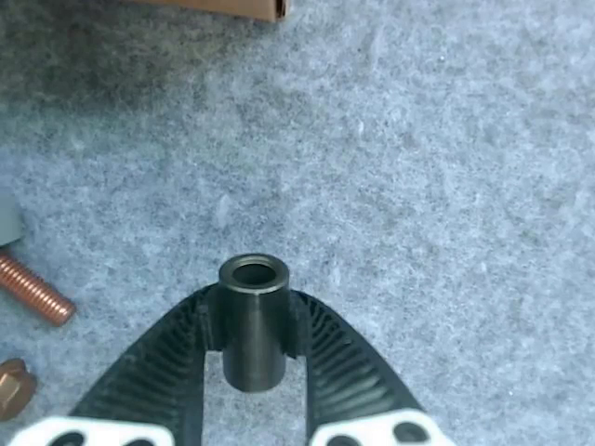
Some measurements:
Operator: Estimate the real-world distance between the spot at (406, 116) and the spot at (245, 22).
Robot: ~6.1 centimeters
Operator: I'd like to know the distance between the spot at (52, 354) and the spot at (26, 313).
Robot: ~1.7 centimeters
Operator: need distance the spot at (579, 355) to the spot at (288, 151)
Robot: ~12.0 centimeters
